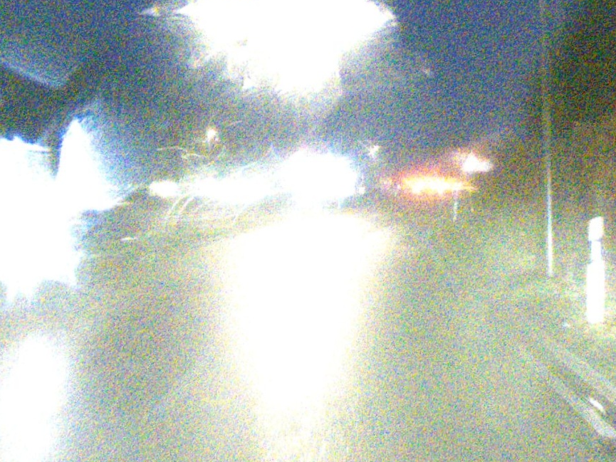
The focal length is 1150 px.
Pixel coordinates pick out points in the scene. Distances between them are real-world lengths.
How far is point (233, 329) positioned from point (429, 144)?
1636 inches

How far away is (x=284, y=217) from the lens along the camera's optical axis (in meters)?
53.4

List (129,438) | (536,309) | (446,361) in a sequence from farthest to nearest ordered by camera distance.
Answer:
(536,309), (446,361), (129,438)

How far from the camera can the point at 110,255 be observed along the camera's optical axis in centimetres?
2141

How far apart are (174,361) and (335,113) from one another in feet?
144

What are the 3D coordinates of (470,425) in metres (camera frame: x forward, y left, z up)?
(7.49, -1.06, -1.20)

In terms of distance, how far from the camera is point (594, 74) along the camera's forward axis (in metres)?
31.2

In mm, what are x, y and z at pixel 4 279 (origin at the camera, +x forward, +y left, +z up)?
(17163, 4444, -672)

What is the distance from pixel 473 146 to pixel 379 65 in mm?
5648

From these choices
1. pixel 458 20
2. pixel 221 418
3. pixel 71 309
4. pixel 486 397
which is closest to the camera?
pixel 221 418

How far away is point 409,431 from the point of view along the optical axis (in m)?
7.51

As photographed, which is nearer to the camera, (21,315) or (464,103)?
(21,315)

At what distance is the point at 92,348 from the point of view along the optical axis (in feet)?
35.8

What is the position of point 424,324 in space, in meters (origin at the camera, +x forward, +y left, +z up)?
(12.69, -1.28, -0.98)

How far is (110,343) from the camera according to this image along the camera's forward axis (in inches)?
441

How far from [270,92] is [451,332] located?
4179 cm

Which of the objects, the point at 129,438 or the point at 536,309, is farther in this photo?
the point at 536,309

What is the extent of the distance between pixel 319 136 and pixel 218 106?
4803 millimetres

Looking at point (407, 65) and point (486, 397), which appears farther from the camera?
point (407, 65)

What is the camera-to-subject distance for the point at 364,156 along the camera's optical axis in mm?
53304

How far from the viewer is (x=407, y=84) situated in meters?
52.8

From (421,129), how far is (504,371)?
44.1m

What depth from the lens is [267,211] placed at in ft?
175
